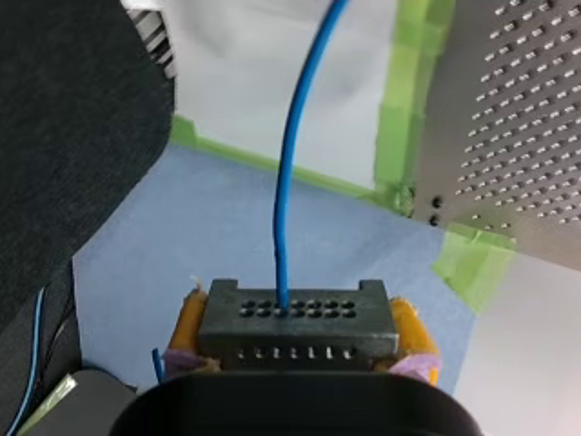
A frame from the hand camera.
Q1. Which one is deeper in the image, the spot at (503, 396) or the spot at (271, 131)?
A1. The spot at (503, 396)

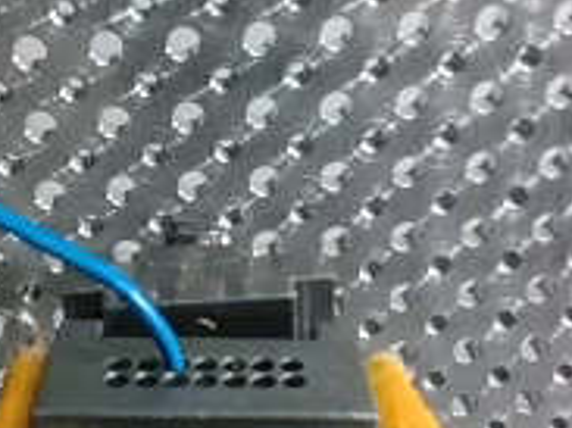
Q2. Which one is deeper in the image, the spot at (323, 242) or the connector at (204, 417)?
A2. The spot at (323, 242)

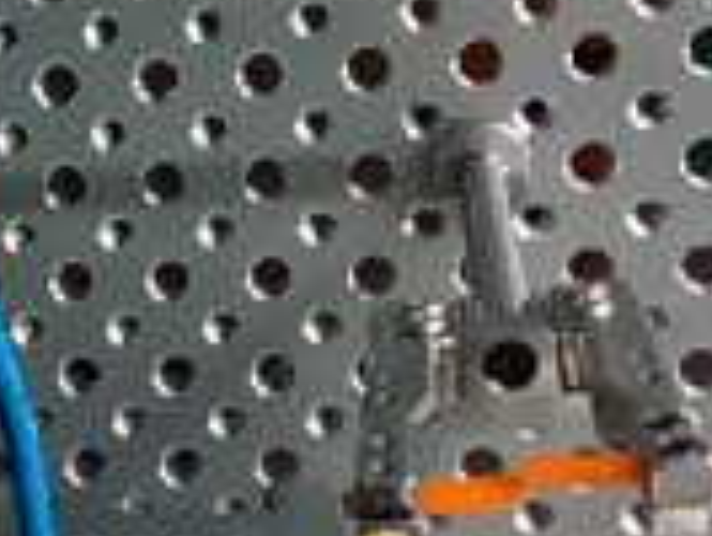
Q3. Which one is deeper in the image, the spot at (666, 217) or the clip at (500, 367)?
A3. The spot at (666, 217)

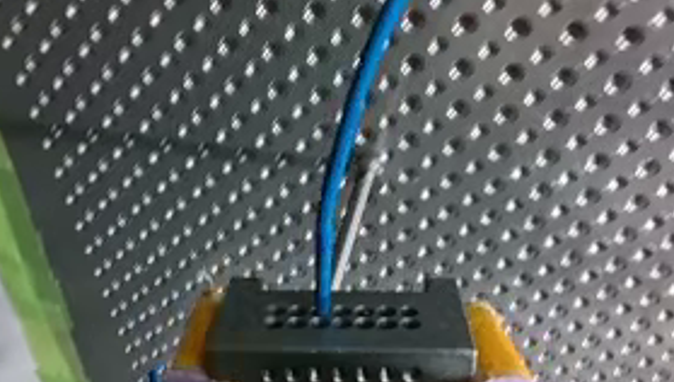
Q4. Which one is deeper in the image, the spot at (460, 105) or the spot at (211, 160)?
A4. The spot at (211, 160)

